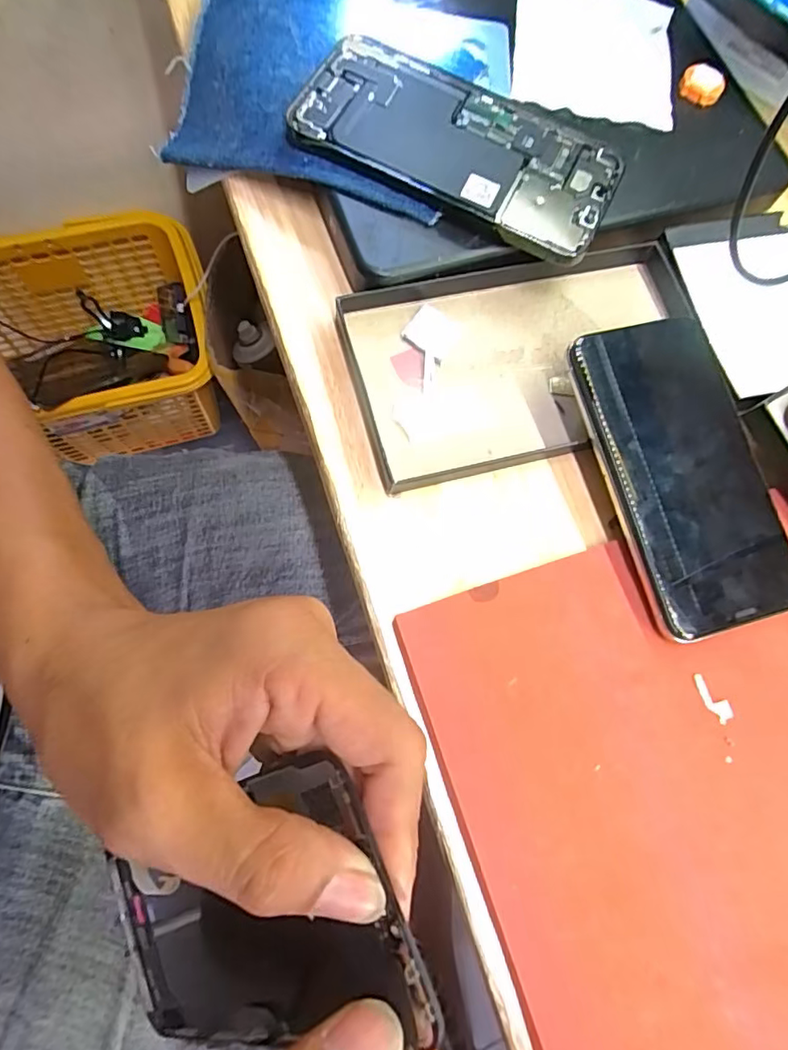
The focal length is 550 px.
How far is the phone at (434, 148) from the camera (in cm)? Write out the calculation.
Edge pixels: (309, 78), (604, 218)
Physical size parallel to the image plane ≈ 16.1 cm
Size in pixels = sqrt((604 - 309)^2 + (218 - 78)^2) = 327 px
Distance from the camera = focal length * physical size / size in pixels = 550 * 16.1 / 327 = 27.1 cm
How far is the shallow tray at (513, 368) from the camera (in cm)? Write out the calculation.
Edge pixels: (356, 394), (691, 313)
Physical size parallel to the image plane ≈ 17.0 cm
Size in pixels = sqrt((691 - 356)^2 + (394 - 313)^2) = 345 px
Distance from the camera = focal length * physical size / size in pixels = 550 * 17.0 / 345 = 27.1 cm
